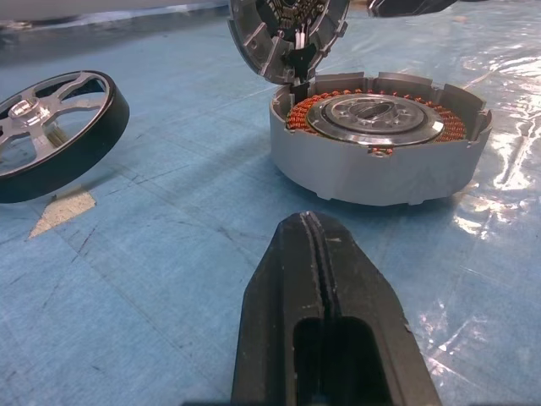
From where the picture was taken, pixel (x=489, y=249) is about 4.8 inches away.
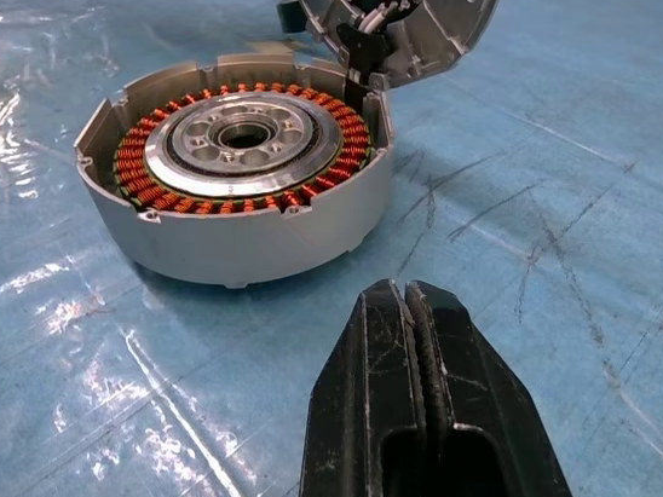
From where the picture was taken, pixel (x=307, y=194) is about 5.2 inches away.
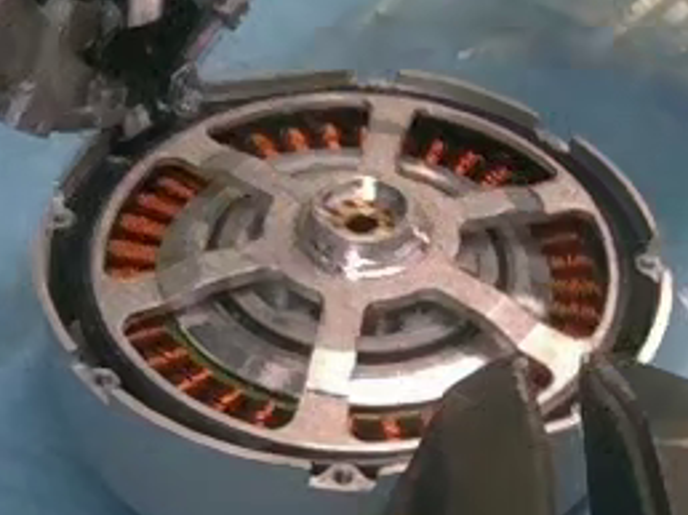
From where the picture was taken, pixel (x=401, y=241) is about 6.2 inches away.
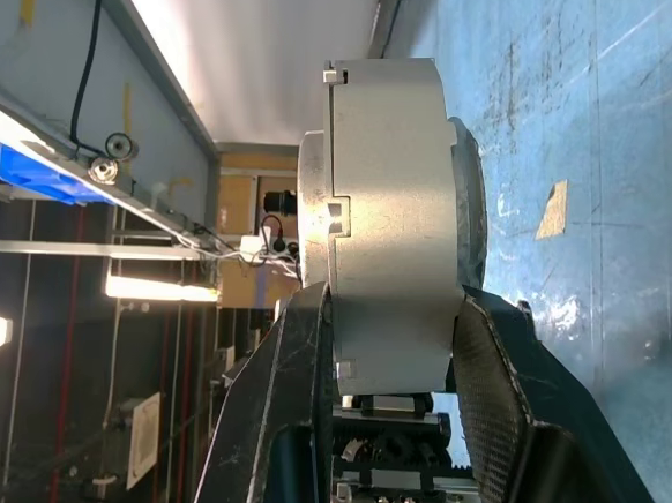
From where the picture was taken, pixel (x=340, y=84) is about 3.8 inches away.
